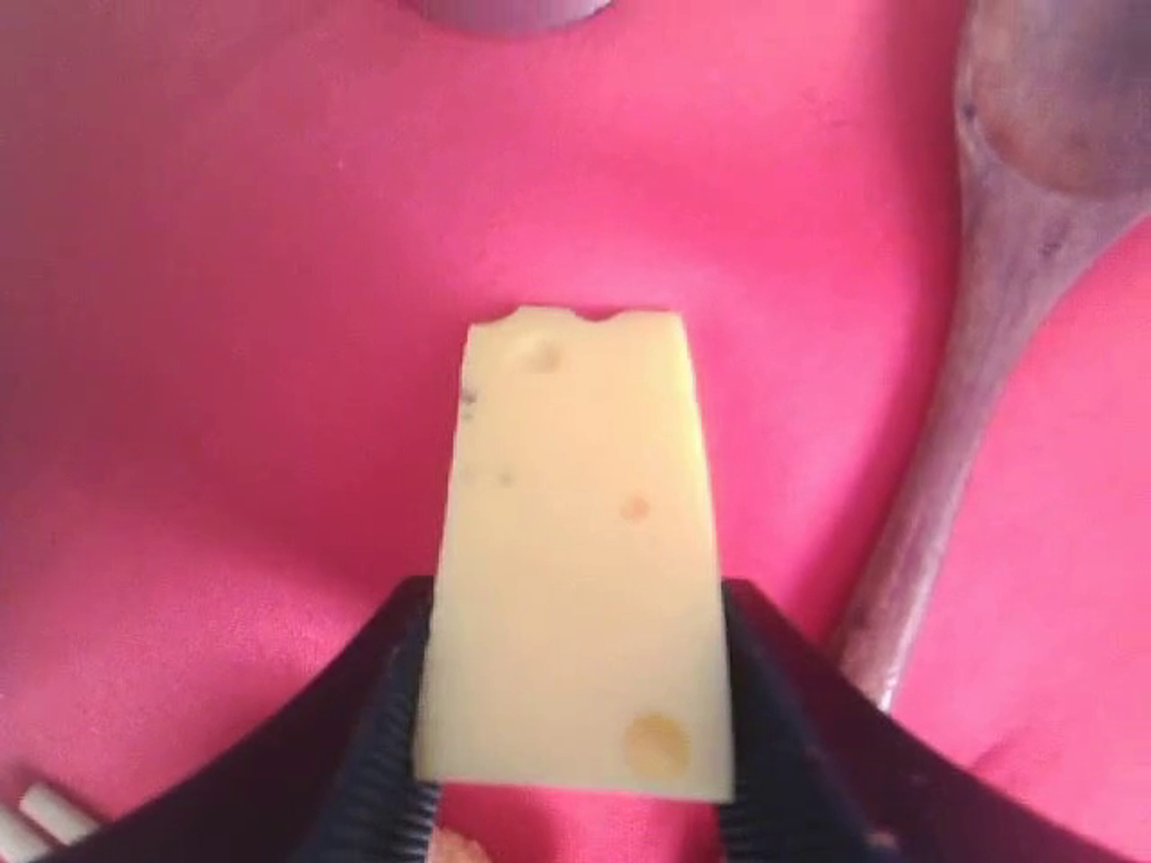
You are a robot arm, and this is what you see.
Side to side, the width of the pale yellow cheese wedge @ [578, 657] is about 3.4 cm.
The Euclidean distance from the red cloth @ [270, 198] to the dark wooden spoon @ [1052, 76] measures 12.0 cm.
